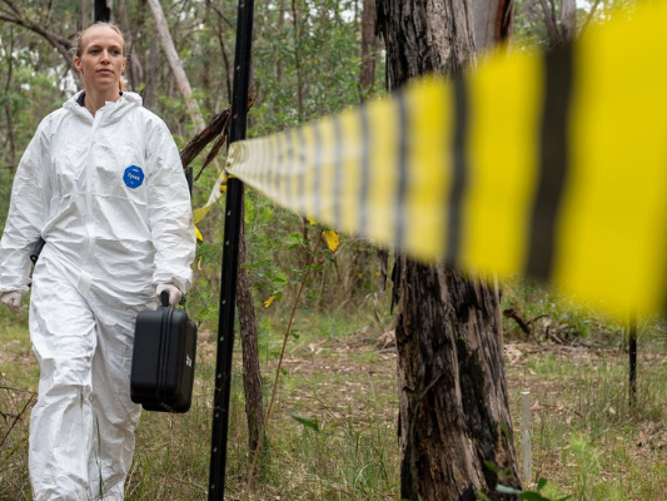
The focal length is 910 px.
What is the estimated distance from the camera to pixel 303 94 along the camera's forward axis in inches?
487

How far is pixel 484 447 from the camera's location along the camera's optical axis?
7.68 ft

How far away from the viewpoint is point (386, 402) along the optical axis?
18.6 ft

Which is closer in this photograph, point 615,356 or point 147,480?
point 147,480

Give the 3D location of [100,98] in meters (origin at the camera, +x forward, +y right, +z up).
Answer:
(3.57, -0.92, 0.60)

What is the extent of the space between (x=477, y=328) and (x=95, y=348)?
159 centimetres

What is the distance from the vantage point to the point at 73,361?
10.3ft

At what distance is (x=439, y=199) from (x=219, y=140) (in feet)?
8.62

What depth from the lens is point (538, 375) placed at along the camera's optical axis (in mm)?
7044

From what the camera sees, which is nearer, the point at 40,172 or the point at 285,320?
the point at 40,172

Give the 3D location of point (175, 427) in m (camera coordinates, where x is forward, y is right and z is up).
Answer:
(4.09, -0.71, -0.80)

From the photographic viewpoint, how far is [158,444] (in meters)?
3.96

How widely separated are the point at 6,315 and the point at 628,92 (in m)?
9.60

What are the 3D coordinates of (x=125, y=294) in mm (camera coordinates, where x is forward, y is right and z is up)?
(3376, -776, -166)

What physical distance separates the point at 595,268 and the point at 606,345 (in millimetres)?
8108

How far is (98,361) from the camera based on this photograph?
3405 mm

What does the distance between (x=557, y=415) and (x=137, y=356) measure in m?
2.83

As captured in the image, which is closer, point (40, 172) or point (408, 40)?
point (408, 40)

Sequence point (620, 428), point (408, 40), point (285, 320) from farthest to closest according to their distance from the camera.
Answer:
point (285, 320)
point (620, 428)
point (408, 40)

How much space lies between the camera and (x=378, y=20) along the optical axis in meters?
2.44

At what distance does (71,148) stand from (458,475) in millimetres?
1980

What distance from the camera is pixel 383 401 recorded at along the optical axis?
569 cm

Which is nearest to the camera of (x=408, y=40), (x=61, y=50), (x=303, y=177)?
(x=303, y=177)
